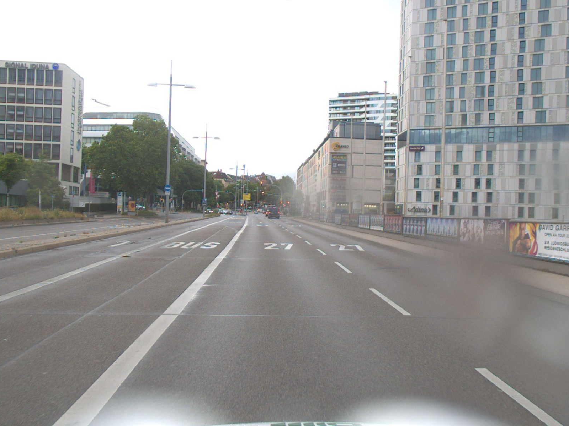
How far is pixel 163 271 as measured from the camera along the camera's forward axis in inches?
558

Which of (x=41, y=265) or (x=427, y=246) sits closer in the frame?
(x=41, y=265)

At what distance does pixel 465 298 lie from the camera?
33.7ft

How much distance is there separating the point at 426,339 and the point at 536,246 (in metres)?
9.34

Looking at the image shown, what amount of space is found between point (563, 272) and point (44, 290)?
11.4m

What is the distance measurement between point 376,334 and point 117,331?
3221mm

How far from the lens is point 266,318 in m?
8.11

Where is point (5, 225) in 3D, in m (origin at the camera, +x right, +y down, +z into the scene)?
(-21.62, 0.90, 44.52)

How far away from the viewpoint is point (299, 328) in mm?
7461

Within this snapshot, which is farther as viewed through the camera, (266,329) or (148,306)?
(148,306)

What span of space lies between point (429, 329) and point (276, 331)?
6.64ft

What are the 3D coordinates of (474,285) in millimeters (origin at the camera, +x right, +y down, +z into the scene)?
(4048, 1474, 12235)

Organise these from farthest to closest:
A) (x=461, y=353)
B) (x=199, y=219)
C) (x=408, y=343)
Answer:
1. (x=199, y=219)
2. (x=408, y=343)
3. (x=461, y=353)

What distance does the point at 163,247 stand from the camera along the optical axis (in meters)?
22.2

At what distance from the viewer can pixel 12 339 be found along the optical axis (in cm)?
666

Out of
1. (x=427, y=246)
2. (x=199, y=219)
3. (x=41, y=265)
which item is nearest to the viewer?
(x=41, y=265)

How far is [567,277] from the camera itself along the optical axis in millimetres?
12592

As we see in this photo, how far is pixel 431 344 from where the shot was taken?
6678mm

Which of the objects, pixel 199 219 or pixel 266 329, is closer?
pixel 266 329

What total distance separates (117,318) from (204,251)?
12.8m

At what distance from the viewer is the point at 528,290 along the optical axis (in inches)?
450

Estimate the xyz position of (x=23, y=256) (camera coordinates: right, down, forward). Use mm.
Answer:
(-8072, 1269, 17797)

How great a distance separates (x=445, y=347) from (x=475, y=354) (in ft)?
1.42
